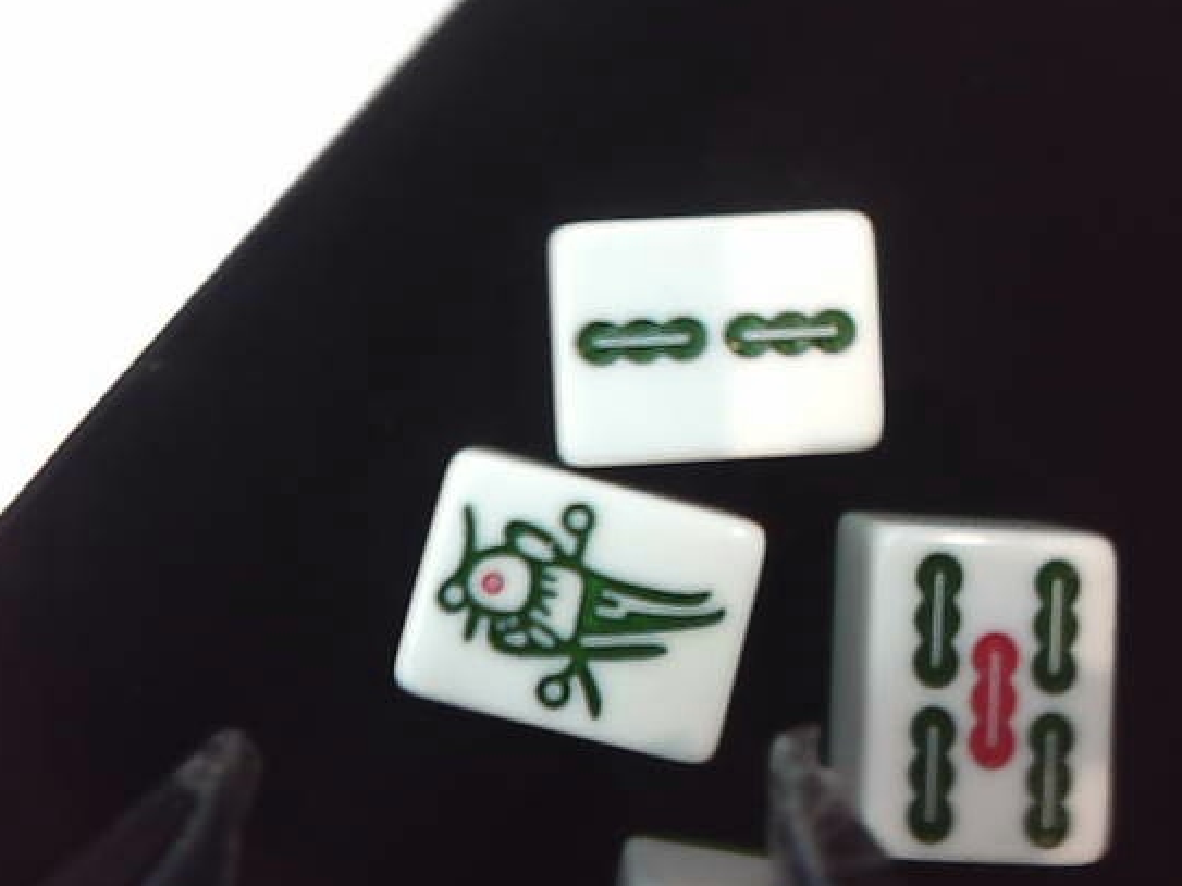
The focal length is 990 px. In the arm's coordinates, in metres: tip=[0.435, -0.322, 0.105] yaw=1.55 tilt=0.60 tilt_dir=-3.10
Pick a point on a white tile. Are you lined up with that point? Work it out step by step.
White tile: at (580, 608)
Spot straight below the gripper: (534, 707)
Error right in the image: about 0.006 m
Error up in the image: about 0.013 m
Image right, in the arm's axes = (cos(yaw), sin(yaw)) = (cos(1.55), sin(1.55)) = (0.021, 1.000)
Image up, in the arm's axes = (-sin(yaw), cos(yaw)) = (-1.000, 0.021)
Move = error right * image right + error up * image up = 0.006 * (0.021, 1.000) + 0.013 * (-1.000, 0.021) = (-0.013, 0.006) m
New position = tip + move = (0.435, -0.322) + (-0.013, 0.006) = (0.422, -0.316) m
Length of the move = sqrt((-0.013)^2 + 0.006^2) = 0.014 m
Lined up (within 0.02 m)? 0.014 < 0.02, so yes
